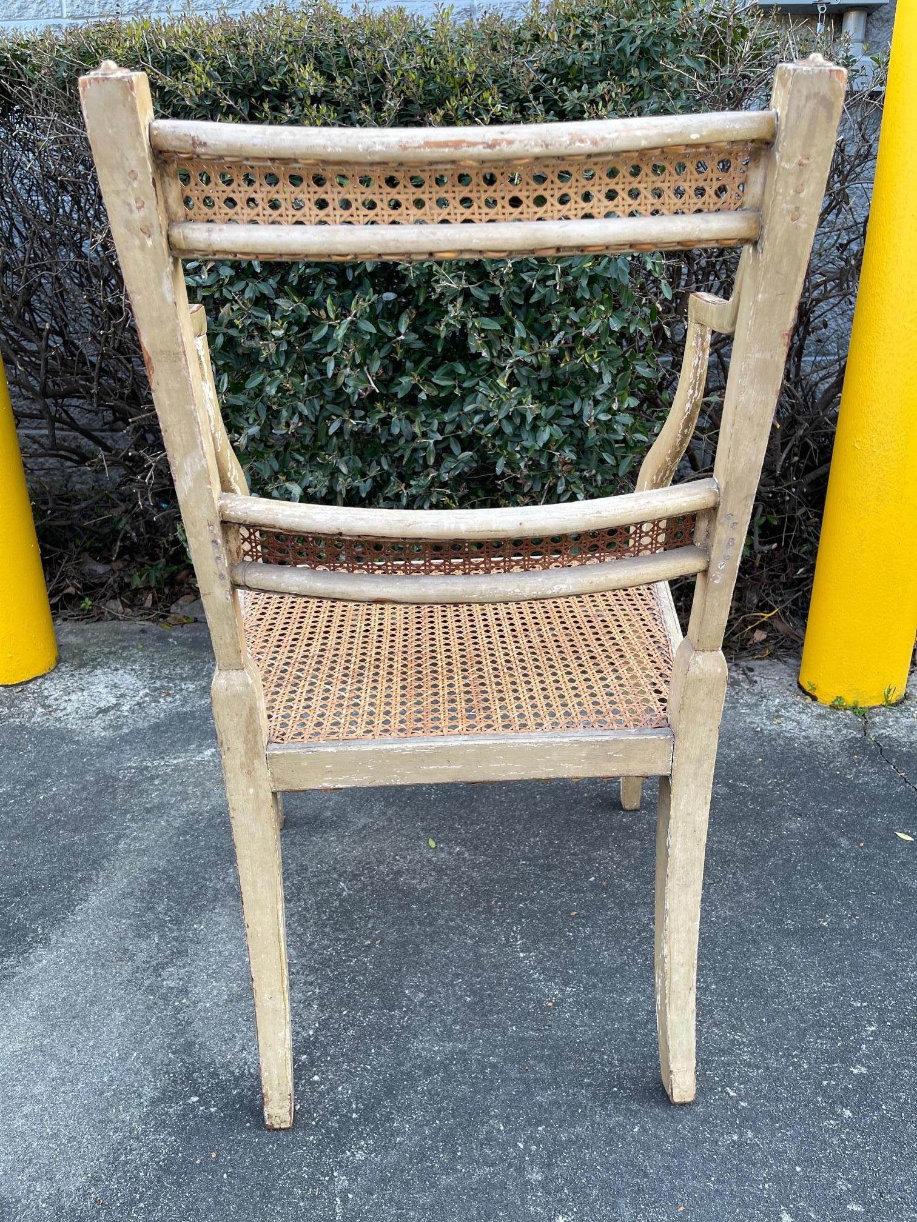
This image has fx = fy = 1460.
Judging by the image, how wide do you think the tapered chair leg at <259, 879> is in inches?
roughly 1.4 in
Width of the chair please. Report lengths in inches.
roughly 18.4 in
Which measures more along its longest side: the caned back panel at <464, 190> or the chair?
the chair
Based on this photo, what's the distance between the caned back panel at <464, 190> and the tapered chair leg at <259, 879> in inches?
roughly 24.5 in
